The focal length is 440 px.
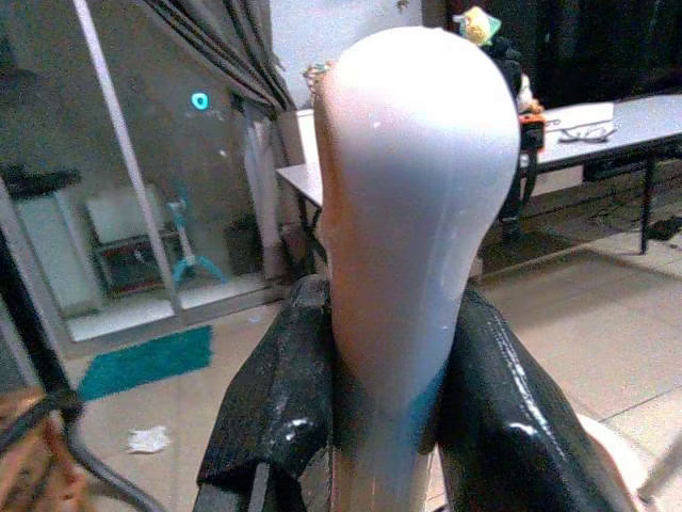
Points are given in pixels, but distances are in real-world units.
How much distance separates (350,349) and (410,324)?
1.1 cm

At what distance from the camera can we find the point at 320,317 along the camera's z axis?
2.83 inches

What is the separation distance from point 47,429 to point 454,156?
977mm

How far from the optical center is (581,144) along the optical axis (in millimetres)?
965

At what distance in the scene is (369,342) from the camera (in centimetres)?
6.4

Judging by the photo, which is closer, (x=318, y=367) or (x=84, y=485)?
(x=318, y=367)

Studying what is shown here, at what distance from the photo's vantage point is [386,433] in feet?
0.235

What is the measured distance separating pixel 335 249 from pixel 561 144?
108.3 cm

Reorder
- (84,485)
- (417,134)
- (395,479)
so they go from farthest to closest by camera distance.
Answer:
(84,485) > (395,479) > (417,134)

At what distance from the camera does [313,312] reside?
7.3 centimetres

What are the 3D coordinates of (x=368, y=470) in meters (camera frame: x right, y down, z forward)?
(0.004, 0.039, 0.079)

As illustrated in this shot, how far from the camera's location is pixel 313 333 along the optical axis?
0.069m

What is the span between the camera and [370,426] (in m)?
0.072

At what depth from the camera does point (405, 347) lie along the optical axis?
0.205 ft

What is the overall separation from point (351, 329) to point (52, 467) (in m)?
1.004

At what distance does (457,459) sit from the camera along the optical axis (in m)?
0.065

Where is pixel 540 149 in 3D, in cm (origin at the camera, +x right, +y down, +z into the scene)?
(43.4, -24.0, 95.8)

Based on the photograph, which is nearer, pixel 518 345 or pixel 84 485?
pixel 518 345

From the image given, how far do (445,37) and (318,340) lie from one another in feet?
0.166

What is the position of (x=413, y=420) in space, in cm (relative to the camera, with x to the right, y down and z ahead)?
(1.1, 2.7, 7.1)

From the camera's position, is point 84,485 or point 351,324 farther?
point 84,485

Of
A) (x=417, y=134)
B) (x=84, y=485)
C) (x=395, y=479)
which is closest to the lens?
(x=417, y=134)
